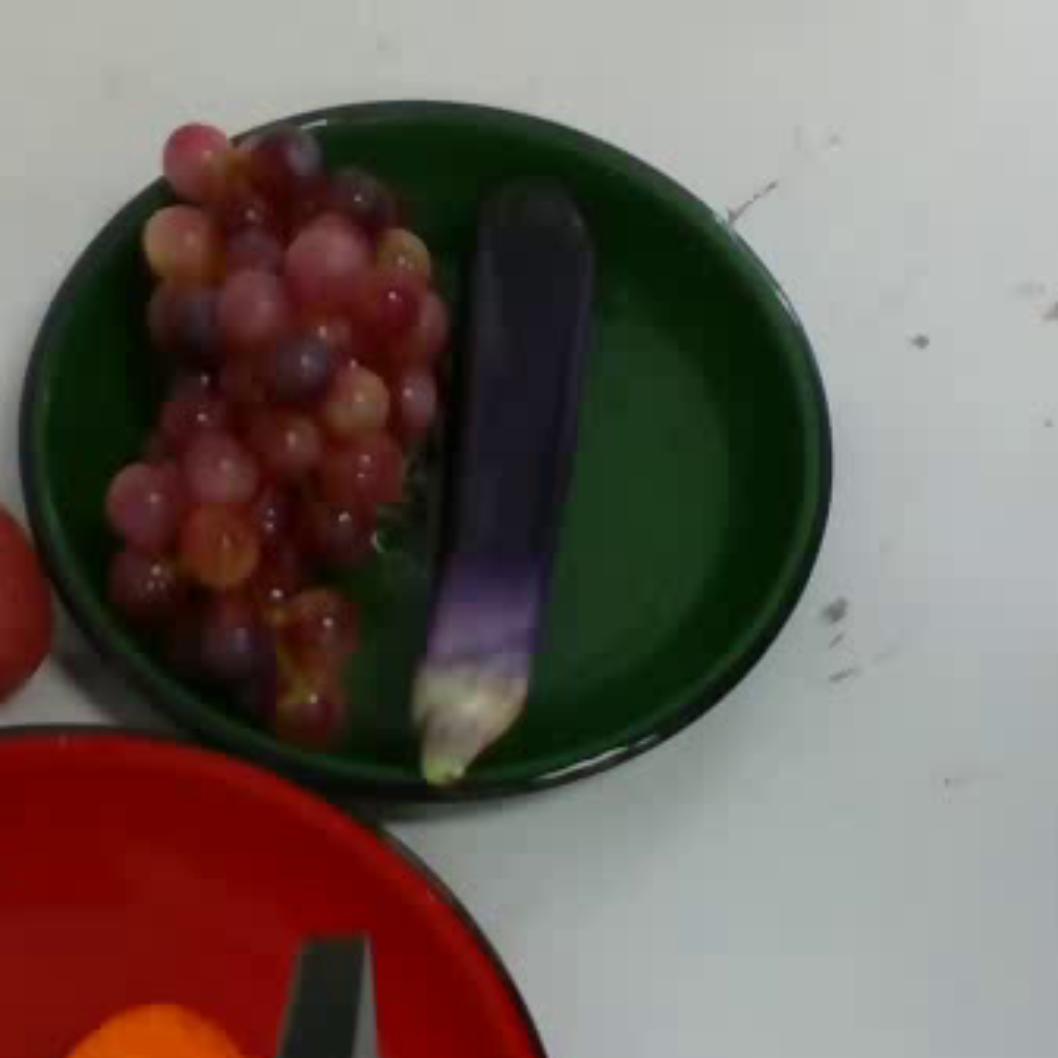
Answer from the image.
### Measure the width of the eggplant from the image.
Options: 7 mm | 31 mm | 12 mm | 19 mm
31 mm

